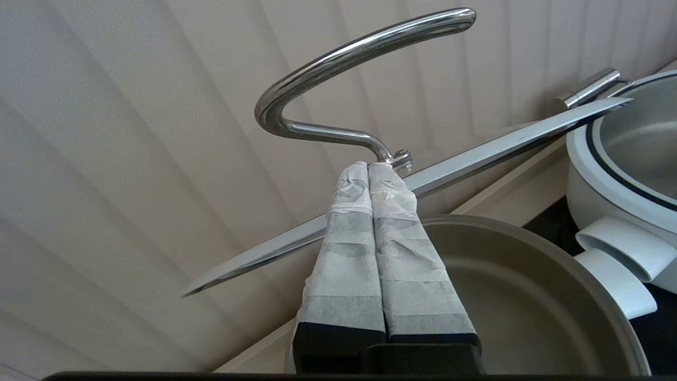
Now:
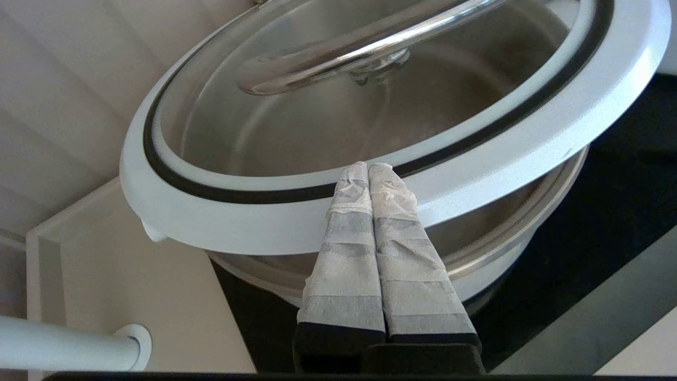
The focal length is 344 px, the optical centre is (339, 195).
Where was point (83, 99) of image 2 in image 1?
[208, 310]
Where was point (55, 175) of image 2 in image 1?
[174, 366]
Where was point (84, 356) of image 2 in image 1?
out of view
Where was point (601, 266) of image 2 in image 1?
out of view
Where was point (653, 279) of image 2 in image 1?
out of view
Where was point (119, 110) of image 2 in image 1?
[231, 313]
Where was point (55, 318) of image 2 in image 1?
out of view
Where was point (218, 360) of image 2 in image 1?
out of view
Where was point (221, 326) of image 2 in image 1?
out of view
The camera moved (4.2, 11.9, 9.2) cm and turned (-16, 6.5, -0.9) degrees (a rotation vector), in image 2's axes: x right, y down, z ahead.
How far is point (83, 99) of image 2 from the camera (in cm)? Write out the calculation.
Match in image 1: (208, 310)
Lens distortion: small
Without the rotation = (208, 310) rotated by (16, -6.5, 0.9) degrees = (168, 211)
Parallax in y = 211 − 99 = 112 px
Pixels from centre = 211 − 195 = 16 px
Depth = (focal length × move down − pixels from centre × move ahead) ÷ parallax = (344 × 11.9 − 16 × 9.2) ÷ 112 = (4093.6 − 147.2) ÷ 112 = 3946.4 ÷ 112 = 35.2 cm
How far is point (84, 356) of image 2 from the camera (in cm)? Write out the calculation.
Match in image 1: out of view, so can't triangulate
Depth by eye ≈ 27.8 cm
